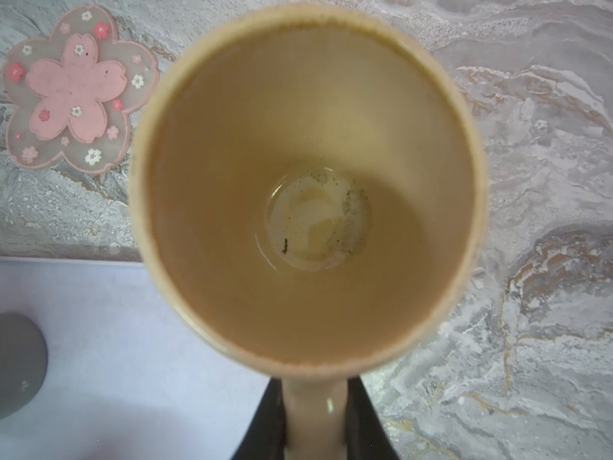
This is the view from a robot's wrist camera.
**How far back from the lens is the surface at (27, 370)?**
21.1 cm

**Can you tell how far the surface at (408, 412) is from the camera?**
19.3 cm

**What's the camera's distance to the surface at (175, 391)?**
21.1 cm

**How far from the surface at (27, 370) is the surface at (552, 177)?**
43.1 cm

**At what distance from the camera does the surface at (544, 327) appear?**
18.6 cm

